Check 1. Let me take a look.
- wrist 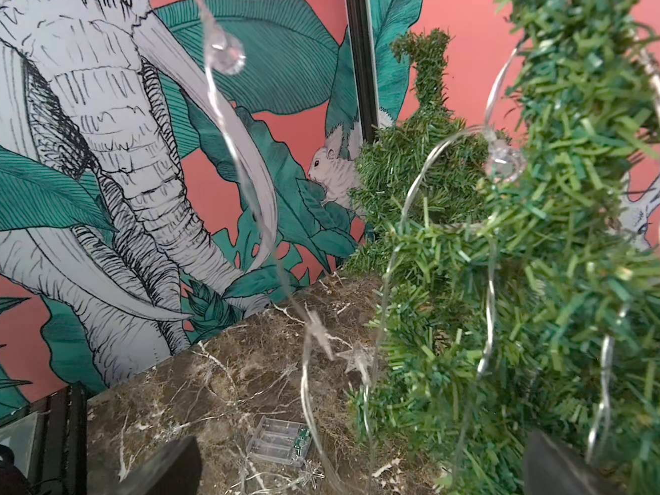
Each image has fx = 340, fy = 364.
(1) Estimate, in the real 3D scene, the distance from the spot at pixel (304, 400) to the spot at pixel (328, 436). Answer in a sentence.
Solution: The 3D distance between the spot at pixel (304, 400) and the spot at pixel (328, 436) comes to 70 mm.
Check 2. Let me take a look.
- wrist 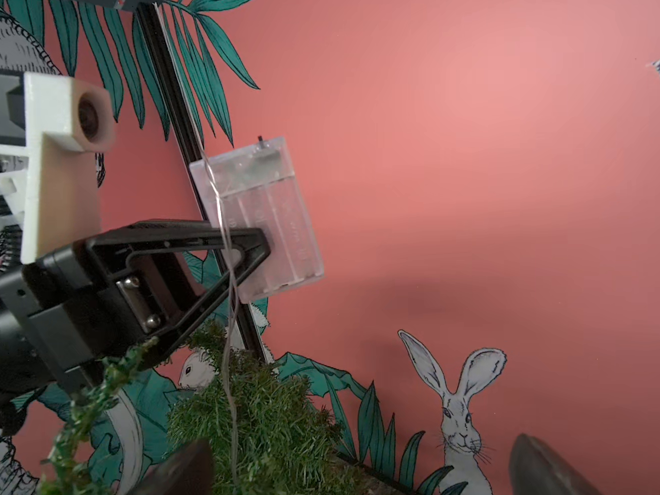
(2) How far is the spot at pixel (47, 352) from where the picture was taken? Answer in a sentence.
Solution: The picture puts the spot at pixel (47, 352) at a depth of 156 mm.
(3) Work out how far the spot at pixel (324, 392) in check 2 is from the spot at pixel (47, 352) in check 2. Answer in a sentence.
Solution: The segment joining the spot at pixel (324, 392) in check 2 and the spot at pixel (47, 352) in check 2 has a length of 625 mm.
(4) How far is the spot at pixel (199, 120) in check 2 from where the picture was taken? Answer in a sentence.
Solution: The depth of the spot at pixel (199, 120) in check 2 is 765 mm.
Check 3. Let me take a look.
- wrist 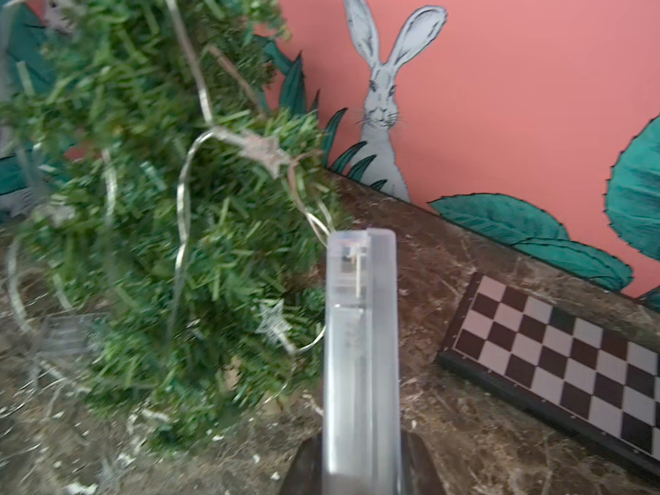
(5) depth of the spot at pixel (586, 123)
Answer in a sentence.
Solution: The camera sees the spot at pixel (586, 123) at a depth of 414 mm.
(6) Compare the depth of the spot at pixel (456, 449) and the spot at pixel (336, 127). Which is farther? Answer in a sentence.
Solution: Looking at the spot at pixel (456, 449) and the spot at pixel (336, 127), the one further back is the spot at pixel (336, 127).
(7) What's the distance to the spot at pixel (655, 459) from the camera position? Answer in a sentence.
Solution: Looking through the camera, the spot at pixel (655, 459) is about 315 mm away.
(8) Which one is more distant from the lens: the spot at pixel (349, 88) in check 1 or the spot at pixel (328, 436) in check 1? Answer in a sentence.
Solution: Of the spot at pixel (349, 88) in check 1 and the spot at pixel (328, 436) in check 1, the camera is farther from the spot at pixel (349, 88) in check 1.
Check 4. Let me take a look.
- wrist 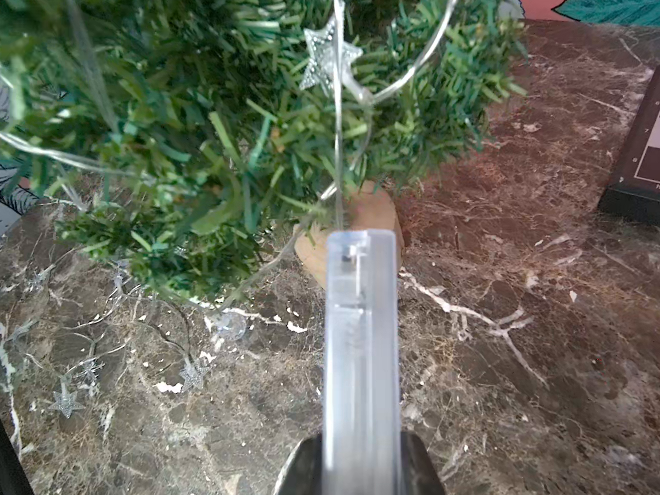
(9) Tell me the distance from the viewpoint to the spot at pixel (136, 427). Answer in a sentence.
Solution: The camera is separated from the spot at pixel (136, 427) by 318 mm.
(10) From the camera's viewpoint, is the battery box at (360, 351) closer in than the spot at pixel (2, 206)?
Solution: yes
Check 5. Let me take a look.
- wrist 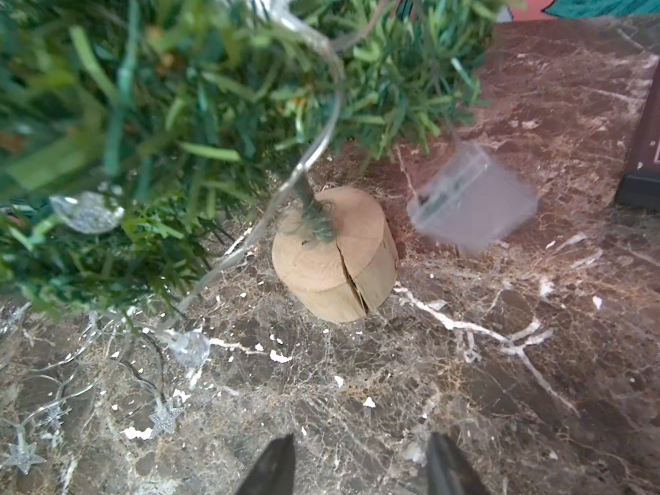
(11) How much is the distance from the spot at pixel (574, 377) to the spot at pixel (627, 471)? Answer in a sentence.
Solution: The distance from the spot at pixel (574, 377) to the spot at pixel (627, 471) is 47 mm.
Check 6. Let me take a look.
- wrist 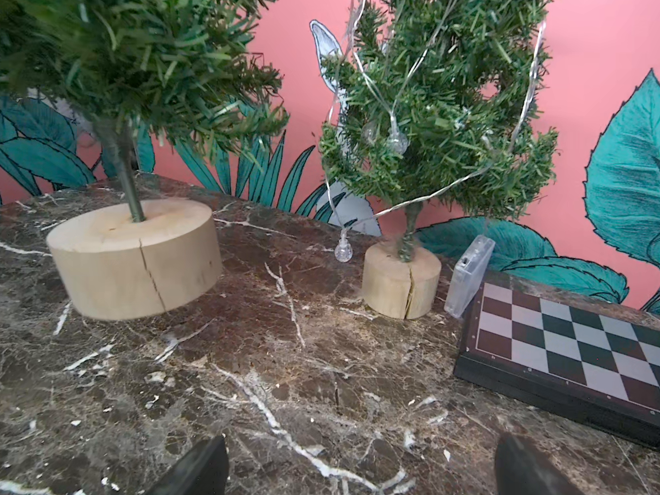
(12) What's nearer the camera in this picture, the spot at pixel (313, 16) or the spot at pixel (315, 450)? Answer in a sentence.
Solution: Between the spot at pixel (313, 16) and the spot at pixel (315, 450), the one closer to the camera is the spot at pixel (315, 450).
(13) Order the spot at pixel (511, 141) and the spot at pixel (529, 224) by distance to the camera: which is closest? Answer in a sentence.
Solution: From the camera's viewpoint, the closer of the spot at pixel (511, 141) and the spot at pixel (529, 224) is the spot at pixel (511, 141).
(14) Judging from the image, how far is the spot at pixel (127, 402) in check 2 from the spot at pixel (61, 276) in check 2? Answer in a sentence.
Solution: The spot at pixel (127, 402) in check 2 and the spot at pixel (61, 276) in check 2 sit about 649 mm from each other.
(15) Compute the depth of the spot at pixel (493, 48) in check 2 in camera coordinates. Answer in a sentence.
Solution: The distance between the camera and the spot at pixel (493, 48) in check 2 comes out to 343 mm.
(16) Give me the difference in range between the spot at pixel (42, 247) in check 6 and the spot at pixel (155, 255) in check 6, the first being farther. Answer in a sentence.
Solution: The camera's distance to the spot at pixel (42, 247) in check 6 is greater than its distance to the spot at pixel (155, 255) in check 6 by 259 mm.
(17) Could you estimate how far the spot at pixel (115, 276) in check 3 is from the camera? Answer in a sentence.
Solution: The z-distance from the camera to the spot at pixel (115, 276) in check 3 is 190 mm.
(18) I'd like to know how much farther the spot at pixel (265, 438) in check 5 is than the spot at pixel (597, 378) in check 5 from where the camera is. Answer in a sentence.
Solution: From the camera, the spot at pixel (265, 438) in check 5 is more distant than the spot at pixel (597, 378) in check 5 by 59 mm.
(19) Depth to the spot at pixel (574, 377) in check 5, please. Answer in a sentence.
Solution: The camera sees the spot at pixel (574, 377) in check 5 at a depth of 188 mm.
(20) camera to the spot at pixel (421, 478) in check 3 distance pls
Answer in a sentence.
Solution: The distance between the camera and the spot at pixel (421, 478) in check 3 comes out to 72 mm.
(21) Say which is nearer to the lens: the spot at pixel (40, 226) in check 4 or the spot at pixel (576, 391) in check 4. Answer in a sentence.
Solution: Between the spot at pixel (40, 226) in check 4 and the spot at pixel (576, 391) in check 4, the one that comes first in depth is the spot at pixel (576, 391) in check 4.
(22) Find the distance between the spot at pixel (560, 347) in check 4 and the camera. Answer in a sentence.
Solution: The range from the camera to the spot at pixel (560, 347) in check 4 is 230 mm.
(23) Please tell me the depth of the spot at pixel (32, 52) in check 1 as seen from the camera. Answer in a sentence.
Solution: The camera is separated from the spot at pixel (32, 52) in check 1 by 497 mm.
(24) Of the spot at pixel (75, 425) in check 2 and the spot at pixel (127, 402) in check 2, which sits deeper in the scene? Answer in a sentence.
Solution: When the spot at pixel (75, 425) in check 2 and the spot at pixel (127, 402) in check 2 are compared by camera distance, the farther is the spot at pixel (127, 402) in check 2.
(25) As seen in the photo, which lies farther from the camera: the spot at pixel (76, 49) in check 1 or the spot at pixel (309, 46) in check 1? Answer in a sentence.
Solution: Of the pair the spot at pixel (76, 49) in check 1 and the spot at pixel (309, 46) in check 1, the one farther out is the spot at pixel (309, 46) in check 1.
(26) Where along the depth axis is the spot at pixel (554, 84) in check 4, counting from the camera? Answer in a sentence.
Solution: The spot at pixel (554, 84) in check 4 lies at roughly 353 mm from the camera.
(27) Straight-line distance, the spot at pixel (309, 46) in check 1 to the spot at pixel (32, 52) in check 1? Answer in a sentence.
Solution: The spot at pixel (309, 46) in check 1 and the spot at pixel (32, 52) in check 1 sit about 432 mm from each other.
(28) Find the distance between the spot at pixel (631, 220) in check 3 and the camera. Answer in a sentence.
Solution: Looking through the camera, the spot at pixel (631, 220) in check 3 is about 441 mm away.
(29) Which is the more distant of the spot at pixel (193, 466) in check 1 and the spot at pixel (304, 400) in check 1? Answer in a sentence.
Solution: Measured from the camera, the farther of the spot at pixel (193, 466) in check 1 and the spot at pixel (304, 400) in check 1 is the spot at pixel (304, 400) in check 1.
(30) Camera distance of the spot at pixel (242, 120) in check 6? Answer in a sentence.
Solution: As far as I can tell, the spot at pixel (242, 120) in check 6 is 211 mm from the camera.
